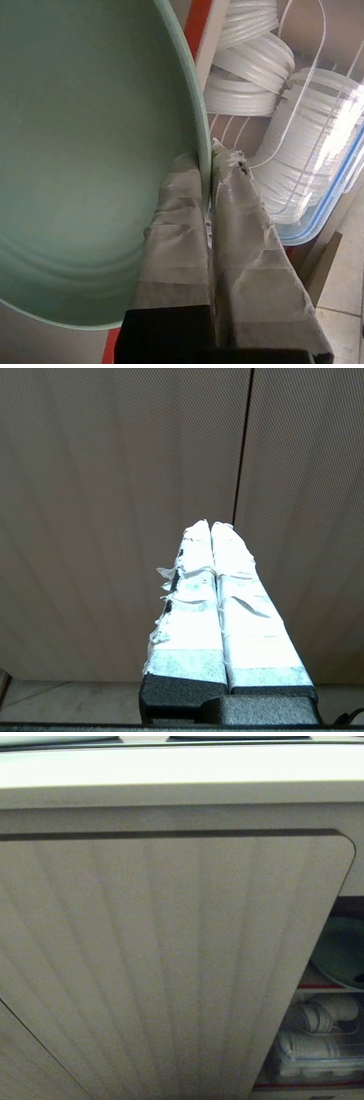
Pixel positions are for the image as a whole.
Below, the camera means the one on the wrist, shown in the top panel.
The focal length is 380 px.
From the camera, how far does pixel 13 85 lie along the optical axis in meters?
0.175

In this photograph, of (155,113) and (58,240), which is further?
(58,240)

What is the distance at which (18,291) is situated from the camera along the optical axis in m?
0.189

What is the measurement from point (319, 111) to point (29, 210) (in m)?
0.264

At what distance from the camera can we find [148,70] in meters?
0.138

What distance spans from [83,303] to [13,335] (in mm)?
203

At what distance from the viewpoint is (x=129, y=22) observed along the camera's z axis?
0.429 ft

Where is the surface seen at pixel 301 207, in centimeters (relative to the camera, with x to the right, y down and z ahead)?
(11.8, 2.5, 36.9)

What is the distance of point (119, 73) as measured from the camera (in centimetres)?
14.7

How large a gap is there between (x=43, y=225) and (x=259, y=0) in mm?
289

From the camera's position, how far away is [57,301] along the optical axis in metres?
0.183

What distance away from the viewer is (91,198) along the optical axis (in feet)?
0.605

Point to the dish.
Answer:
(4, 131)

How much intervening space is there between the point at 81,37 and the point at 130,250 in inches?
3.76

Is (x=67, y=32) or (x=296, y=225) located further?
(x=296, y=225)

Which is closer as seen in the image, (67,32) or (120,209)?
(67,32)

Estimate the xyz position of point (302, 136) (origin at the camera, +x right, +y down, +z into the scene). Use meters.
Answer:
(0.115, -0.043, 0.356)

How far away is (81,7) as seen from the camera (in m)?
0.138
